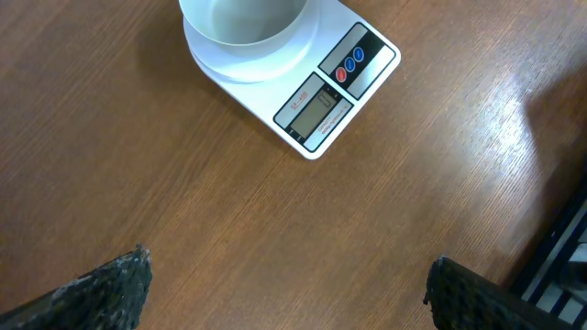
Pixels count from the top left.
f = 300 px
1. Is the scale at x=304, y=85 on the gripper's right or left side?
right
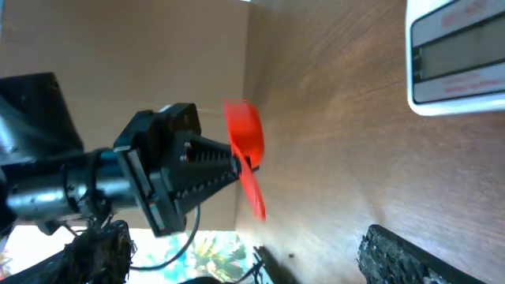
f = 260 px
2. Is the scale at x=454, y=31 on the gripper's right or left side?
right
